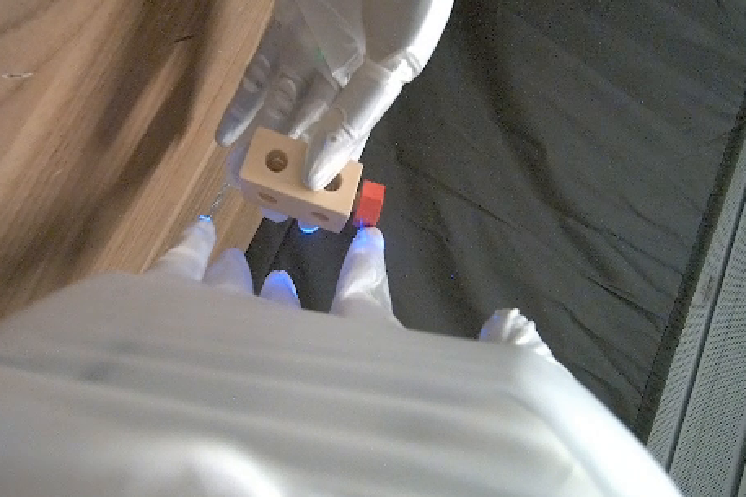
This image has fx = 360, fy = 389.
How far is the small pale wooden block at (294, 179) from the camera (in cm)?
18.9
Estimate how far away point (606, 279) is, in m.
0.72
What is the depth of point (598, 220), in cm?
73.6
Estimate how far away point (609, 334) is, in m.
0.71
